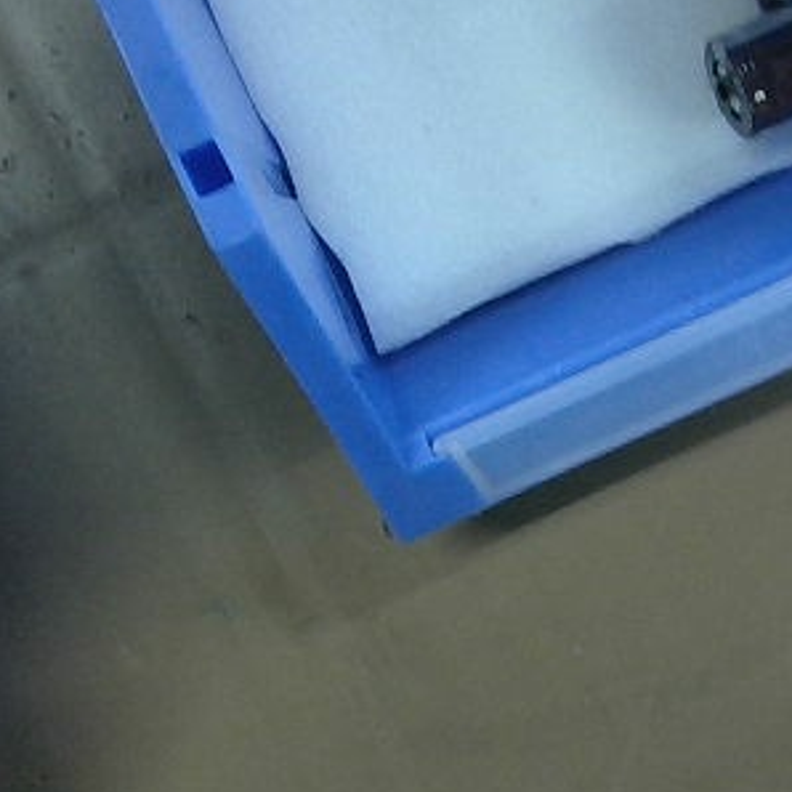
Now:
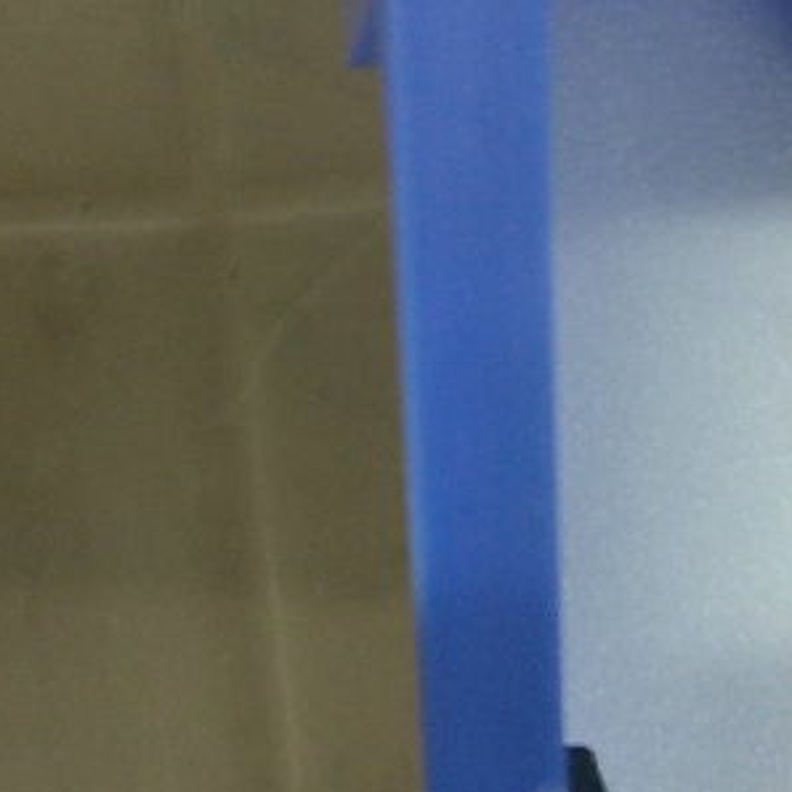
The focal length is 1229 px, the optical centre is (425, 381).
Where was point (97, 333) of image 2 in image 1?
out of view
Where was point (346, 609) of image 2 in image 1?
out of view
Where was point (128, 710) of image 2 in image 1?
out of view
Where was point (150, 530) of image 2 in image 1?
out of view
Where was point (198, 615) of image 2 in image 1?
out of view
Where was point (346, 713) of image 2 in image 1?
out of view
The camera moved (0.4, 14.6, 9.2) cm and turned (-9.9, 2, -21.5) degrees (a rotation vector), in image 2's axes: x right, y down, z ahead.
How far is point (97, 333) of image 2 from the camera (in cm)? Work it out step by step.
Same point in image 1: out of view, so can't triangulate
Depth ≈ 35.6 cm
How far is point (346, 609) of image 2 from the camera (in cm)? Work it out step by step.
Same point in image 1: out of view, so can't triangulate
Depth ≈ 37.8 cm
